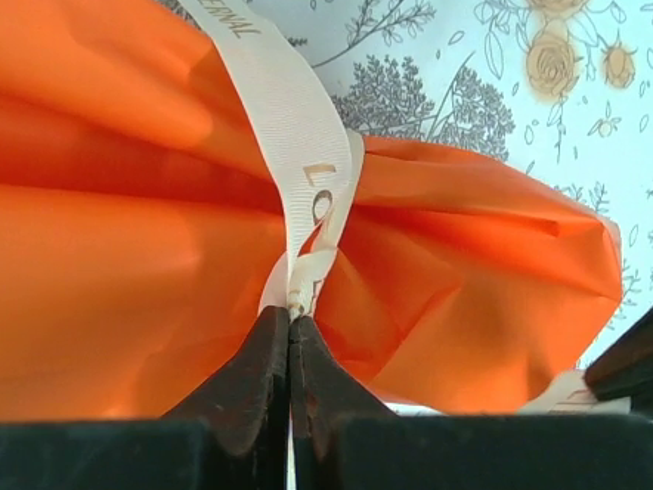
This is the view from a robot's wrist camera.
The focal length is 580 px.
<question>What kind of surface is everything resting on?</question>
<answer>A white surface with a floral print</answer>
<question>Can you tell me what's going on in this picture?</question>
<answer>A dark gripper is pinching a cream ribbon with lettering on it, which is wrapped around a gathered piece of bright orange material lying on a floral-patterned surface.</answer>
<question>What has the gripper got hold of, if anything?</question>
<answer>It is pinching a cream ribbon.</answer>
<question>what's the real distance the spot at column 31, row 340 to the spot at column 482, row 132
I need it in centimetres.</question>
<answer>It comes to 20.4 cm.</answer>
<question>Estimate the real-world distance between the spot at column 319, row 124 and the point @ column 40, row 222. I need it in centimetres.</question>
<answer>I'd say 8.5 cm.</answer>
